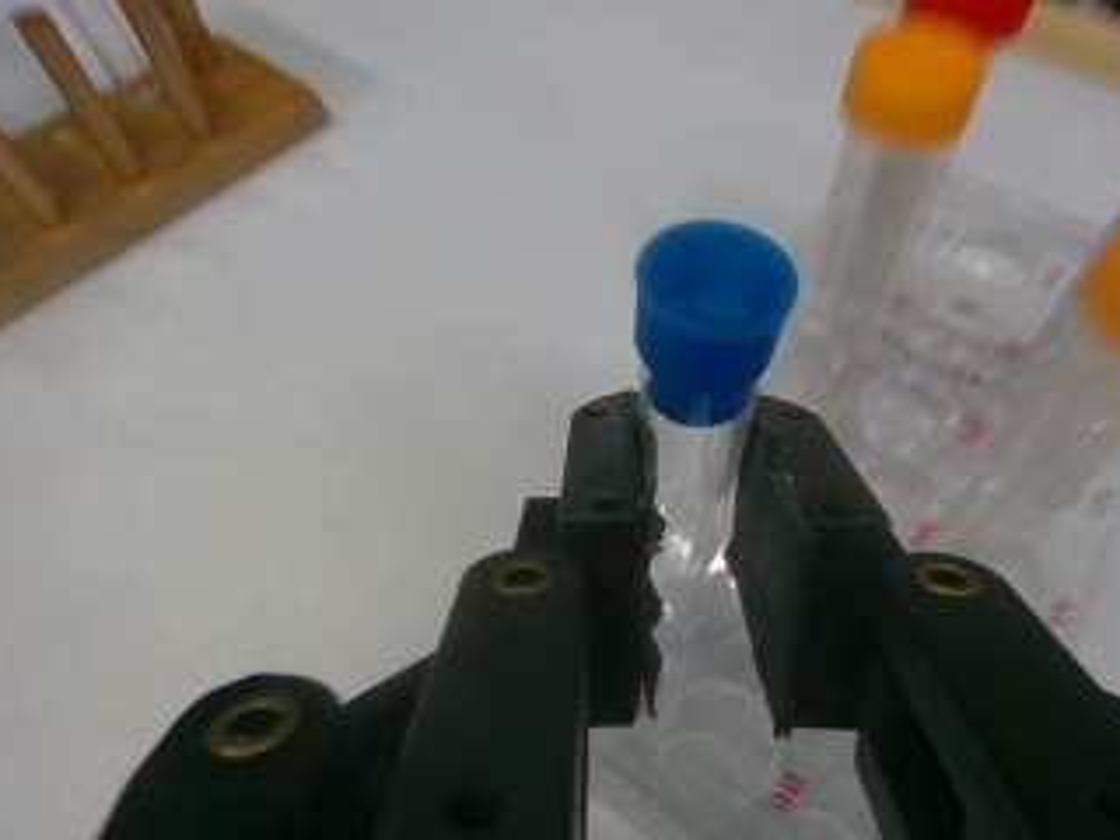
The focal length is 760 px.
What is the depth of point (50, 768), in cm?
17.4
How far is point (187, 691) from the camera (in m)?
0.18
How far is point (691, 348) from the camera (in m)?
0.06
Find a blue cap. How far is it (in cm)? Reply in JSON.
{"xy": [715, 274], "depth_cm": 6.6}
